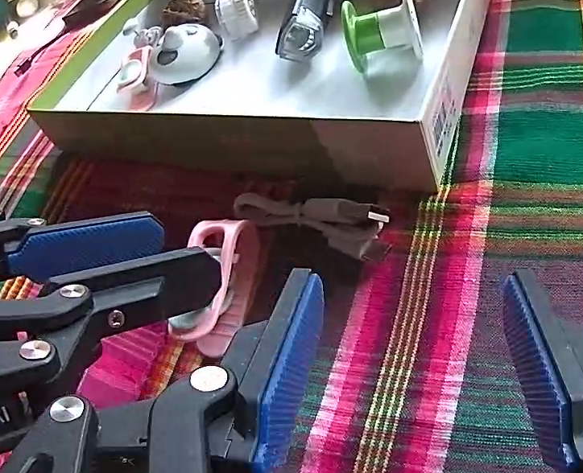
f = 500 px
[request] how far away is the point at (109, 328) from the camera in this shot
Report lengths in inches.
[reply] 4.8 in
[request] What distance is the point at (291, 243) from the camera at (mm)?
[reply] 180 mm
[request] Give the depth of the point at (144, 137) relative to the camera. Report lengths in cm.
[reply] 22.0 cm
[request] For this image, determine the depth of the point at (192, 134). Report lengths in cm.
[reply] 20.0 cm
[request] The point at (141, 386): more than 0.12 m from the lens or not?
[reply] yes
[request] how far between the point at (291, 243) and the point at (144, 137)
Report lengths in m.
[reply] 0.091 m
